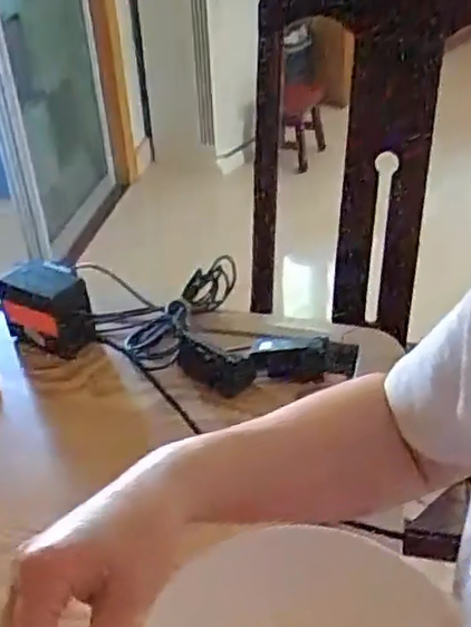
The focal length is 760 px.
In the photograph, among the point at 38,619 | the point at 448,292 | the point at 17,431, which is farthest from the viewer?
the point at 448,292

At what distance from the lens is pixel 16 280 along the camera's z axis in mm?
724

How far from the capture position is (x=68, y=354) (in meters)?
0.724

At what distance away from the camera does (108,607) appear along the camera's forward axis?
13.33 inches

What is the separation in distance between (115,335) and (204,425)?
0.474 feet

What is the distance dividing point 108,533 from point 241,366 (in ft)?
1.154

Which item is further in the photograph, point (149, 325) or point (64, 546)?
point (149, 325)

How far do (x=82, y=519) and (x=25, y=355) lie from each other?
406mm

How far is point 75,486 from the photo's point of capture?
0.620 metres

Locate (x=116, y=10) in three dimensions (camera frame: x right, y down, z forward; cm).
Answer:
(-35.0, -89.3, 232.1)

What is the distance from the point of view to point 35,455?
648 millimetres

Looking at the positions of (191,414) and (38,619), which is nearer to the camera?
(38,619)

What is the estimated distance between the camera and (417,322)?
1301 millimetres

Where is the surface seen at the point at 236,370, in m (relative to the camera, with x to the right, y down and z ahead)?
(0.001, 0.053, 0.692)

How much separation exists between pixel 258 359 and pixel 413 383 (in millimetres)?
265

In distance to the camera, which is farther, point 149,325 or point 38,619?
point 149,325

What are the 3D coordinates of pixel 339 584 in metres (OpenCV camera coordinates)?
(0.057, 0.148, 0.405)

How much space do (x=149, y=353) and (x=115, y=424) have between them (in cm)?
8.6

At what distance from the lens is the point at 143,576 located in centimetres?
35.2

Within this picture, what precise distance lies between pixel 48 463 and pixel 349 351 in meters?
0.306

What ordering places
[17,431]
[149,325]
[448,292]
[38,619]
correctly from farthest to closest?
[448,292], [149,325], [17,431], [38,619]

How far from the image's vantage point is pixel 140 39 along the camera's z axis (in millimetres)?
2440

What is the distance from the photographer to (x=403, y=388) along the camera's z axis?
1.490ft
